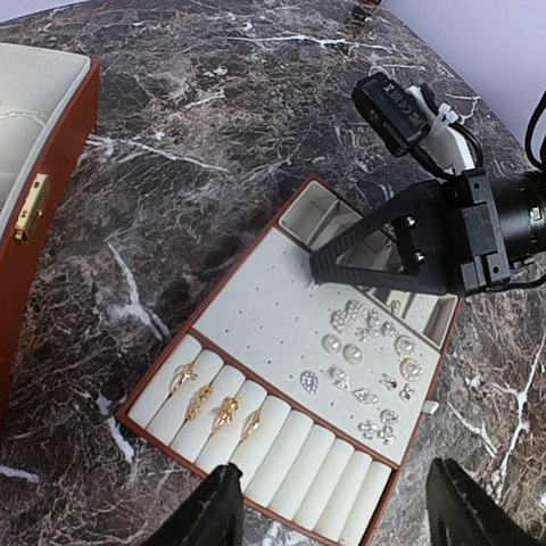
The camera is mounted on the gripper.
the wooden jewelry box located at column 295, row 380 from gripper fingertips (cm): 12.2
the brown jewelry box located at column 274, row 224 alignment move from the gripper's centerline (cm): 3.8 left; 1.4 up
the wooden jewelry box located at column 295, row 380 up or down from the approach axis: down
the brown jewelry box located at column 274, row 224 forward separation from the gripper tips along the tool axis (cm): 18.1
